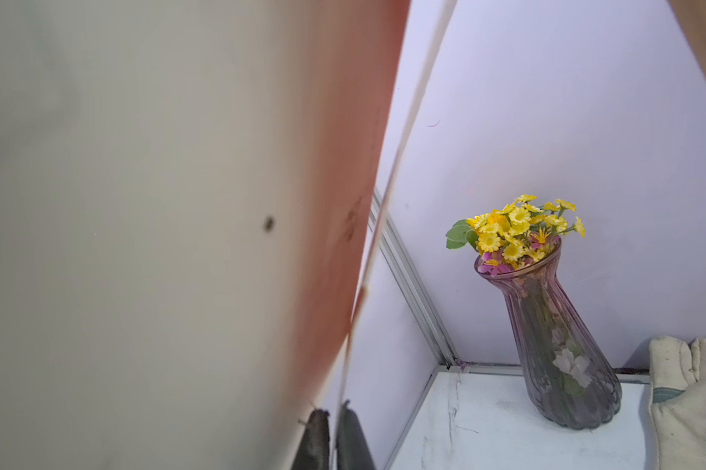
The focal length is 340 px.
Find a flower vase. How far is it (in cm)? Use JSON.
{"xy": [570, 377], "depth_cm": 39.9}
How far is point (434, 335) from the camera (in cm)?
65.9
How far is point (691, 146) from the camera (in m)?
0.35
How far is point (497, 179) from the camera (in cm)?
48.3
